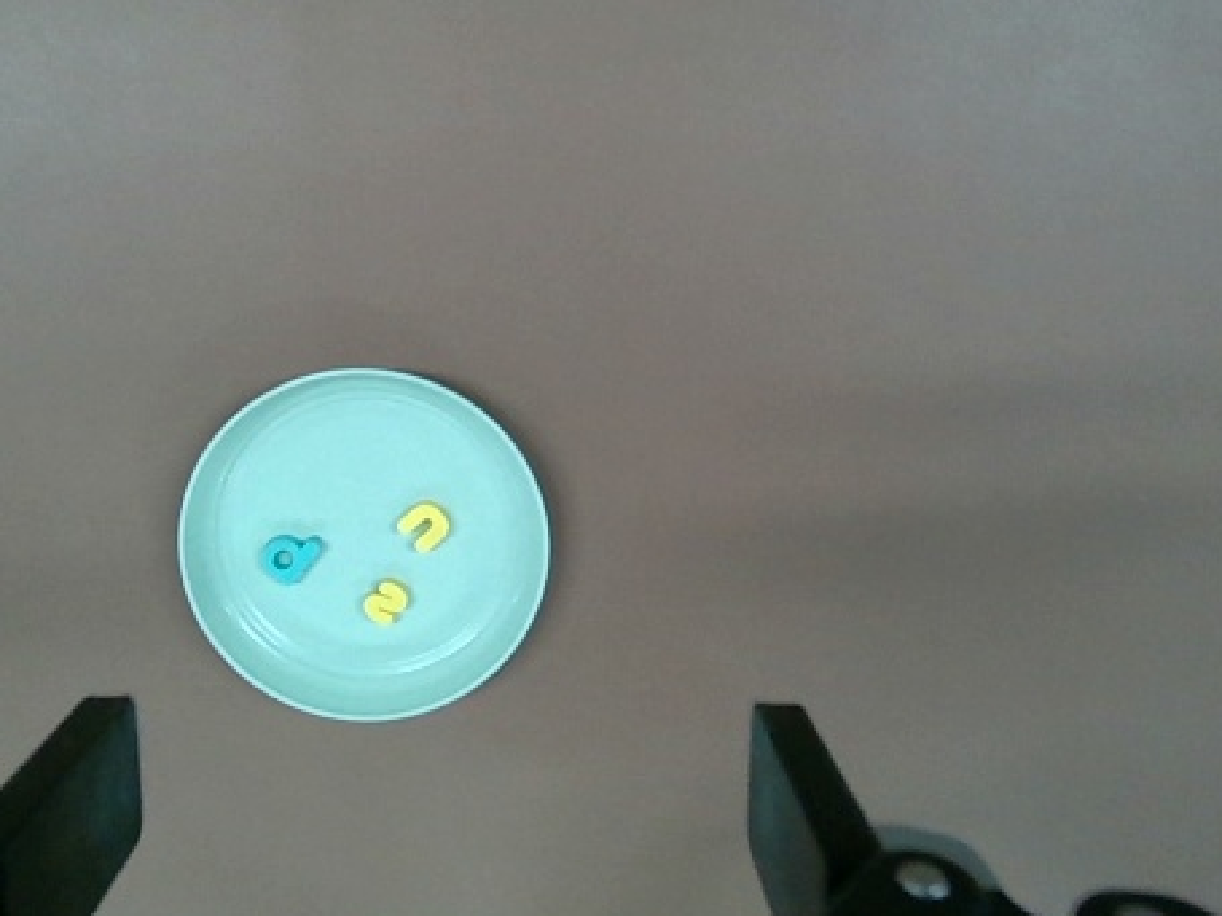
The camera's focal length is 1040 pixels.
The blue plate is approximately 19.8cm in width.
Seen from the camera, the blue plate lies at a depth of 58.1cm.
